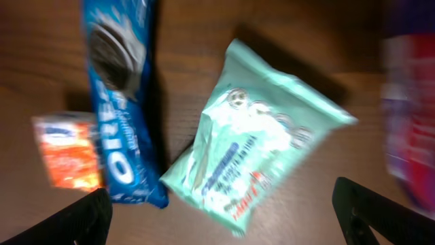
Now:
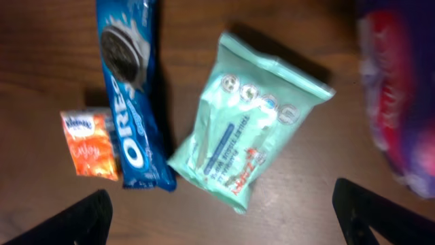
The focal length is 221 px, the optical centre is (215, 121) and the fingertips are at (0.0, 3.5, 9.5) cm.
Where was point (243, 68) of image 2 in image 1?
[254, 82]
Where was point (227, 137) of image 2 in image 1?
[229, 156]
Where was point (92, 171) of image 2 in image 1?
[72, 183]
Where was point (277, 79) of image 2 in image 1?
[291, 98]
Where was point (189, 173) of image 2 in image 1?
[184, 192]
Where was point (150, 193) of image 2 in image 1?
[138, 208]
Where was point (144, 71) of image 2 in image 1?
[138, 78]
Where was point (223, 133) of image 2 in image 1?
[225, 152]
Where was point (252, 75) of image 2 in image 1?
[263, 91]
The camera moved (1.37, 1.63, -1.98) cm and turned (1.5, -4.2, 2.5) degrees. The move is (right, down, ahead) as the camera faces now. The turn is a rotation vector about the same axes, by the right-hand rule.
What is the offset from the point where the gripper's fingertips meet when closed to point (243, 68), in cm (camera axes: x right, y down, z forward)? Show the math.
Match in image 1: (254, 82)
Lens distortion: small
Without the rotation = (254, 82) rotated by (-1.5, 4.2, -2.5) degrees = (269, 85)
Parallax in x = 269 - 243 = 26 px
Pixels from centre = 269 - 215 = 54 px
Depth = (focal length * move right - pixels from centre * move ahead) / parallax = (221 * 1.37 - 54 * (-1.98)) / 26 = (302.77 - (-106.92)) / 26 = 409.69 / 26 = 15.8 cm
Right of the camera = (x - centre x) * depth / focal length = (243 - 215) * 15.8 / 221 = 2.0 cm
Down from the camera = (y - centre y) * depth / focal length = (68 - 121) * 15.8 / 221 = -3.8 cm
From the fingertips = (right, down, depth) - fingertips = (2.0, -3.8, 15.8) - (0.0, 3.5, 9.5) = (2.0, -7.3, 6.3) cm
If I closed now, would that point be between the fingertips? no
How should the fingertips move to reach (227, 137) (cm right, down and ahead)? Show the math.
Match in image 1: (229, 156)
Lens distortion: small
Without the rotation = (229, 156) rotated by (-1.5, 4.2, -2.5) degrees = (247, 161)
Parallax in y = 161 - 137 = 24 px
Pixels from centre = 161 - 121 = 40 px
Depth = (focal length * move down - pixels from centre * move ahead) / parallax = (221 * 1.63 - 40 * (-1.98)) / 24 = (360.23 - (-79.2)) / 24 = 439.43 / 24 = 18.3 cm
Right of the camera = (x - centre x) * depth / focal length = (227 - 215) * 18.3 / 221 = 1.0 cm
Down from the camera = (y - centre y) * depth / focal length = (137 - 121) * 18.3 / 221 = 1.3 cm
From the fingertips = (right, down, depth) - fingertips = (1.0, 1.3, 18.3) - (0.0, 3.5, 9.5) = (1.0, -2.2, 8.8) cm
If I closed now, would that point be between the fingertips? no
